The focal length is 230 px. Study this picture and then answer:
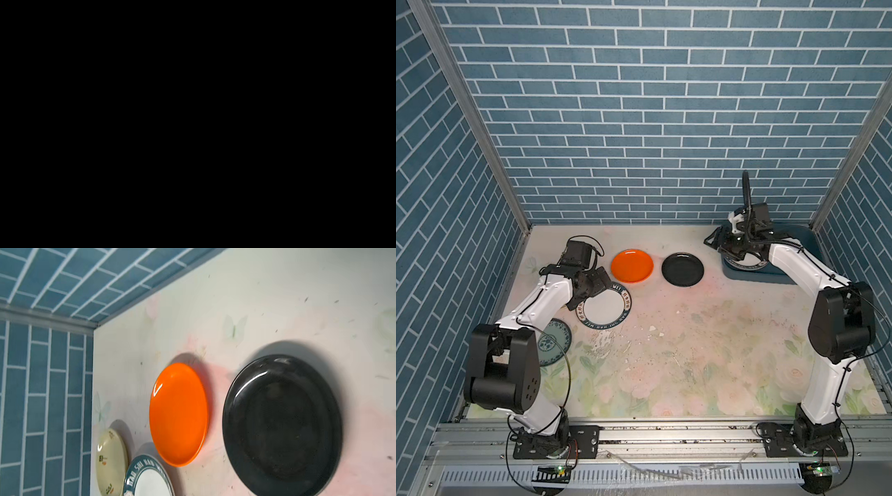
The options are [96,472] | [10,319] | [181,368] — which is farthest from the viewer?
[10,319]

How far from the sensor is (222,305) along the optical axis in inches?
13.75

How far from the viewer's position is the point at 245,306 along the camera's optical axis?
315 mm

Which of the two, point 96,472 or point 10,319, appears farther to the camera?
point 10,319

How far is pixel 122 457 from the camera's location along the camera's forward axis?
1.777ft

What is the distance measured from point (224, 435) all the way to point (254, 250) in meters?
0.234

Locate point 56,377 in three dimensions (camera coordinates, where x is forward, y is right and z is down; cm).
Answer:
(70.8, -36.7, 1.4)

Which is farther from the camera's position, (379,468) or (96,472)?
(96,472)

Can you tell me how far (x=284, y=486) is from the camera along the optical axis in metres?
0.238

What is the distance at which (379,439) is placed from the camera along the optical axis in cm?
18.3

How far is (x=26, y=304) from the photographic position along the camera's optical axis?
2.094ft

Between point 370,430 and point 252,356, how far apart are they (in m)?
0.156

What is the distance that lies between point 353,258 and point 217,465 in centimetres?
29.0

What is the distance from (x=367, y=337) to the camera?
0.645 feet

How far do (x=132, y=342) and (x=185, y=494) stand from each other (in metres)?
0.321

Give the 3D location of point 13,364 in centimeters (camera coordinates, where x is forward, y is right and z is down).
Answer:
(65.6, -43.3, -1.6)

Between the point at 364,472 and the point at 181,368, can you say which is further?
the point at 181,368

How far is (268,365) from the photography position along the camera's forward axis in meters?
0.265

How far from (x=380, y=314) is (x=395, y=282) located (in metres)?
0.028

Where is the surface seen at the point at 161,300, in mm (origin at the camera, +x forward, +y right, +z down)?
(477, -65, -129)

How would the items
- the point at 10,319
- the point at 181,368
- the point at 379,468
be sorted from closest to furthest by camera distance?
1. the point at 379,468
2. the point at 181,368
3. the point at 10,319

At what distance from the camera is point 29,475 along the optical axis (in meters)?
0.654

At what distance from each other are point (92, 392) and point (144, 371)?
264 mm
